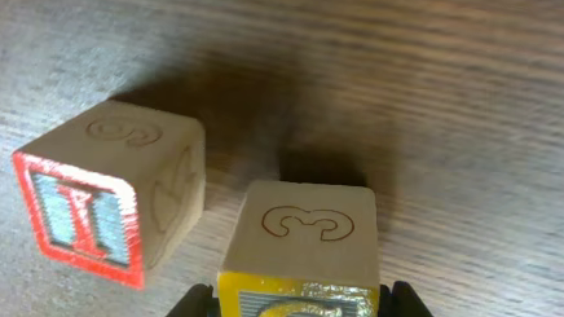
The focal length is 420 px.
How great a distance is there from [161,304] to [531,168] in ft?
0.41

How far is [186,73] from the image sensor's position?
10.1 centimetres

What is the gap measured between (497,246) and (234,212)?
2.62 inches

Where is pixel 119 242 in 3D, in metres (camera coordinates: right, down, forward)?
(-0.035, 0.018, 0.091)

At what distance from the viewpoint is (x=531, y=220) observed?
9.3 cm

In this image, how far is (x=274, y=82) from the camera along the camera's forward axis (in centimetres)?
9.5

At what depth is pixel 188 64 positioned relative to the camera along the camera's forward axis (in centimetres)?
9.9

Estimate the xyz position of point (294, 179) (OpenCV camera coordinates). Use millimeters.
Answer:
(3, 5, 106)

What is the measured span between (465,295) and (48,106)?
12.5cm

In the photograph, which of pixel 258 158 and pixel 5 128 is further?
pixel 5 128

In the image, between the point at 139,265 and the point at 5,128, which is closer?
the point at 139,265

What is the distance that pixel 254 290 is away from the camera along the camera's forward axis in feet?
0.25

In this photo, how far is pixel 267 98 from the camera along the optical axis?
97 mm

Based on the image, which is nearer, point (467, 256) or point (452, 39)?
point (452, 39)

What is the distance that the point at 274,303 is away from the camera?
7.7 cm

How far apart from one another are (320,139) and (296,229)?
0.02 metres

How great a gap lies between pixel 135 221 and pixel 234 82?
1.51 inches

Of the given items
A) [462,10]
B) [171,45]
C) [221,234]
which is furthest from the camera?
[221,234]

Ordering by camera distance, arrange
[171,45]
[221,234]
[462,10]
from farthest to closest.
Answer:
[221,234] → [171,45] → [462,10]

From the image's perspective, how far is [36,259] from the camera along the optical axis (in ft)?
0.52

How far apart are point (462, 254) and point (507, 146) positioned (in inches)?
1.19

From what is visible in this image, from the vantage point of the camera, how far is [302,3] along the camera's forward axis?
8.5 cm

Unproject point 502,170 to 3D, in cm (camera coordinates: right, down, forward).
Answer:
(4.7, 0.2, 8.9)
